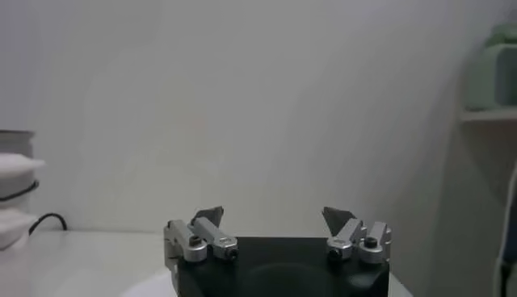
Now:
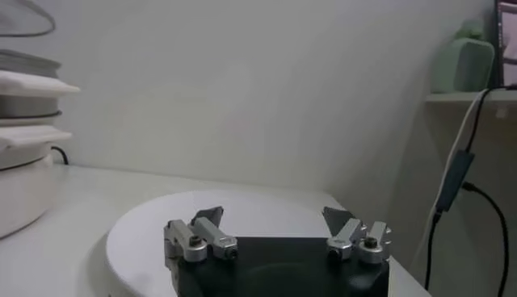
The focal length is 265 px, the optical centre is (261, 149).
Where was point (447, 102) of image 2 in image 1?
[491, 120]
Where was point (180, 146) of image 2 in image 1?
[185, 199]
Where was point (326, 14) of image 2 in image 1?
[332, 39]
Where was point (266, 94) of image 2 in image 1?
[275, 133]
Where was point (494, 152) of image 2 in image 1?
out of view
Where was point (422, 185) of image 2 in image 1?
[472, 218]
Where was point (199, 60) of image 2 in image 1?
[198, 105]
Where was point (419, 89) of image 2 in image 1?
[451, 107]
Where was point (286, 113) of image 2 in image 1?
[299, 151]
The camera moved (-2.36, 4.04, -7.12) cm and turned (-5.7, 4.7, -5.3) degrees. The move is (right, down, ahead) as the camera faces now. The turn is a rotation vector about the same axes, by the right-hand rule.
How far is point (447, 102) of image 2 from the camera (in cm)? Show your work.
In image 1: (491, 120)
Lens distortion: small
Corrected for the turn = (491, 120) rotated by (5.7, -4.7, 5.3) degrees = (460, 115)
Shift in x = 460 - 447 = 13 px
Pixels from centre = 460 - 261 = 199 px
Depth = (focal length × move right - pixels from centre × move ahead) / shift = (265 × (-2.36) - 199 × (-7.12)) / 13 = (-625.4 - (-1416.88)) / 13 = 791.48 / 13 = 60.9 cm
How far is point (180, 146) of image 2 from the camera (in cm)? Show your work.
In image 1: (185, 199)
Lens distortion: small
Corrected for the turn = (185, 199) rotated by (5.7, -4.7, 5.3) degrees = (159, 165)
Shift in x = 159 - 180 = -21 px
Pixels from centre = 159 - 261 = -102 px
Depth = (focal length × move right - pixels from centre × move ahead) / shift = (265 × (-2.36) - (-102) × (-7.12)) / (-21) = (-625.4 - 726.24) / (-21) = -1351.64 / (-21) = 64.4 cm
